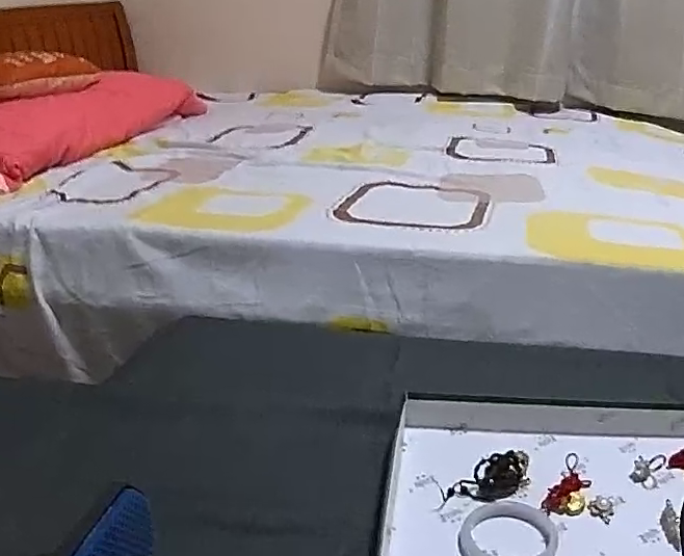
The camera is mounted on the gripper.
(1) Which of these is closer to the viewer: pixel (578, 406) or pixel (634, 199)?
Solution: Pixel (578, 406).
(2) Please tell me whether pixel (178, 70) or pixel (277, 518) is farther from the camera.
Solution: Pixel (178, 70) is deeper.
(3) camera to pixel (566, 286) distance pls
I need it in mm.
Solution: 709 mm from the camera.
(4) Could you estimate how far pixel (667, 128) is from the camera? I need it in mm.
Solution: It's roughly 1846 mm from the lens.
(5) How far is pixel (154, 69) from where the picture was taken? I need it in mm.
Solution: About 2289 mm from the camera.
